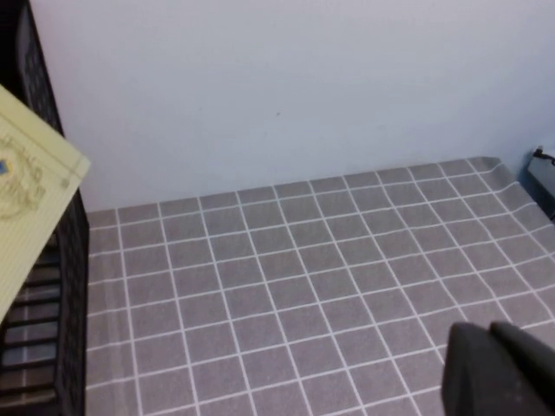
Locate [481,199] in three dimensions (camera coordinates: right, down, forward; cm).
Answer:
(27.1, -2.6, 69.7)

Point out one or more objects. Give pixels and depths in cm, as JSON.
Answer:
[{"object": "stand", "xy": [74, 287], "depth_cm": 46.4}, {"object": "grey grid table", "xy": [303, 261], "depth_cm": 59.6}]

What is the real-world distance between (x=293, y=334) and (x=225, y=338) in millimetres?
68

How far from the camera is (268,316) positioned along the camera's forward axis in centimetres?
54.1

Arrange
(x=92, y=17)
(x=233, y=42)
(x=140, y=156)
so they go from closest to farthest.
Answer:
(x=92, y=17) → (x=233, y=42) → (x=140, y=156)

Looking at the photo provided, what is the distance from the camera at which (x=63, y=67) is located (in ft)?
1.589

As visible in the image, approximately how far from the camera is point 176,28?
0.490 m

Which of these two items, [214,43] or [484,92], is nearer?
[214,43]

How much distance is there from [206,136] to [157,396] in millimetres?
279

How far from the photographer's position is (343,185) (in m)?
0.690

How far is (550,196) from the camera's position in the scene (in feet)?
2.635

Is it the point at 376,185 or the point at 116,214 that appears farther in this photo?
the point at 376,185

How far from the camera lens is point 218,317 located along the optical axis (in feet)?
1.757

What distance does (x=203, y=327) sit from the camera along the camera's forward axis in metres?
0.526

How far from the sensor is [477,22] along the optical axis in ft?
1.930

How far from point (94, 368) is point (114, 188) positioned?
21.0 centimetres

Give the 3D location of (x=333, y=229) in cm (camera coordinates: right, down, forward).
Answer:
(7.0, 1.2, 63.4)

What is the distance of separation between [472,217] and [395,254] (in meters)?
0.131
